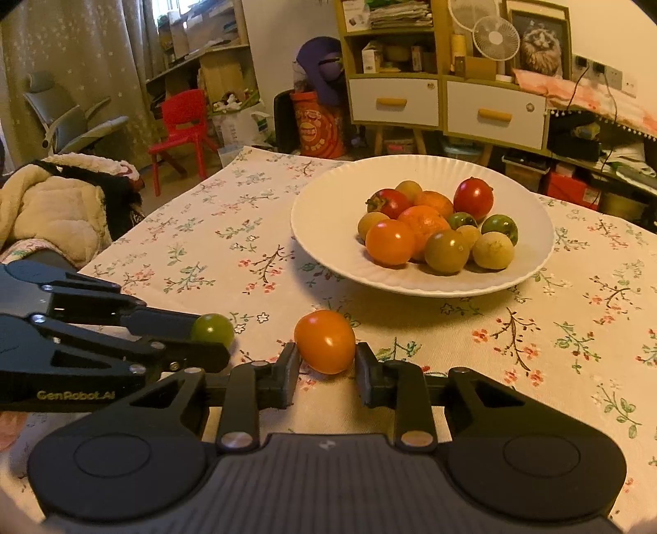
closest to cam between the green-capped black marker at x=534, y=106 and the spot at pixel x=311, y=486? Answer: Green-capped black marker not found.
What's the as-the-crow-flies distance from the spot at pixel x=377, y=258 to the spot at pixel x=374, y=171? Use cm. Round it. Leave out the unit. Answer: 14
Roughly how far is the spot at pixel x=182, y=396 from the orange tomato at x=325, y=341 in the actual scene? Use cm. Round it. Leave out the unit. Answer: 8
